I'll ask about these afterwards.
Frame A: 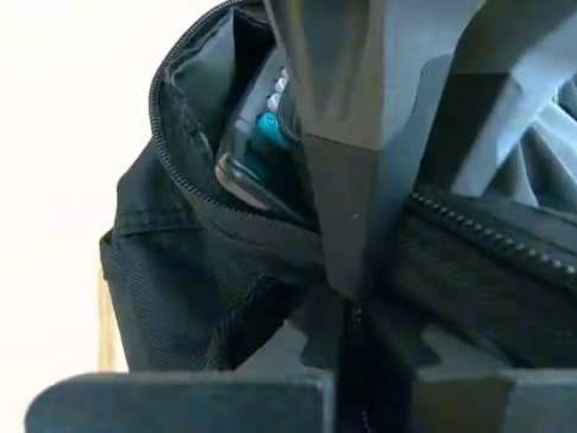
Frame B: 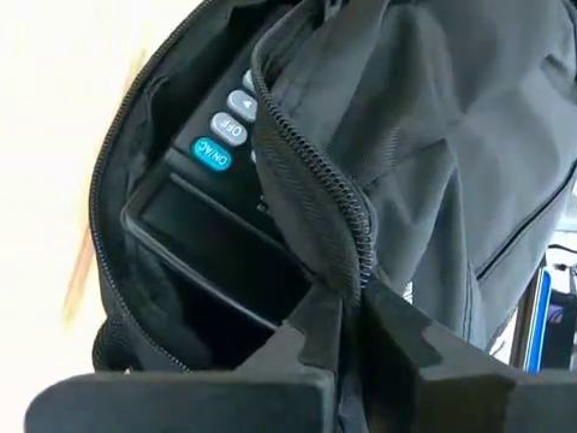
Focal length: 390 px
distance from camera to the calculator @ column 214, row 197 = 0.153 m
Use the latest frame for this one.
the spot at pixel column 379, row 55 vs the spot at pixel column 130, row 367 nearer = the spot at pixel column 130, row 367
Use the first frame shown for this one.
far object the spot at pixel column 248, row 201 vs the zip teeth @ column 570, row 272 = the spot at pixel column 248, row 201
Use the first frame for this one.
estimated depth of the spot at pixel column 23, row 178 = 0.168 m
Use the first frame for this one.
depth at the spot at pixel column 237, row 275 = 0.116 m
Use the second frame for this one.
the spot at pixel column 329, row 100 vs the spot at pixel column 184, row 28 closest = the spot at pixel column 329, row 100
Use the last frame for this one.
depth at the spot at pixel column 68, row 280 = 0.193 m
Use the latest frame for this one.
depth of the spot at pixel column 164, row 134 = 0.179 m
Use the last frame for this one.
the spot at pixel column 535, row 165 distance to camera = 0.233 m
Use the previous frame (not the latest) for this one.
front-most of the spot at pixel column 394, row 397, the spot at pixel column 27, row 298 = the spot at pixel column 394, row 397
